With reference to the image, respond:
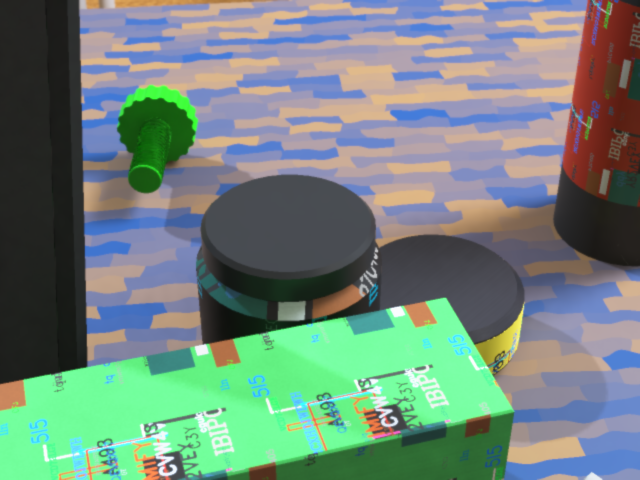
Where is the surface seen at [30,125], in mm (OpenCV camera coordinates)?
(-112, -44, 422)

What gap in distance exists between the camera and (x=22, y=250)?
0.448 meters

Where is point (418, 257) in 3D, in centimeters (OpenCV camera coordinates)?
(5.0, 0.9, 54.9)

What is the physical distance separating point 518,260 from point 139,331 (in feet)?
0.690

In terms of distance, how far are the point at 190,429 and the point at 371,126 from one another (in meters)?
0.386

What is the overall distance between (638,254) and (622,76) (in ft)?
0.353

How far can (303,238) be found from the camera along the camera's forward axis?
43.0 centimetres

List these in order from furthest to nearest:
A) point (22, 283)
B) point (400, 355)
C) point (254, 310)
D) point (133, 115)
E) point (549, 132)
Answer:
point (549, 132)
point (133, 115)
point (22, 283)
point (254, 310)
point (400, 355)

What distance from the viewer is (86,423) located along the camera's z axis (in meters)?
0.368

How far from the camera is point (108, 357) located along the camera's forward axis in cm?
54.2

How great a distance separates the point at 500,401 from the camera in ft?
1.235

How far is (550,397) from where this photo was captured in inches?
20.46

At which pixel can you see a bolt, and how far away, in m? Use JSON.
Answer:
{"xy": [155, 133], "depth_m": 0.648}

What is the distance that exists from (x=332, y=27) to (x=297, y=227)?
1.411 feet

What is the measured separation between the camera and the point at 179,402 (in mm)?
376

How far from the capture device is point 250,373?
15.25 inches

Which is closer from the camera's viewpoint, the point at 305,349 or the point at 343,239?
the point at 305,349

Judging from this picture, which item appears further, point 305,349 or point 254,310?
point 254,310
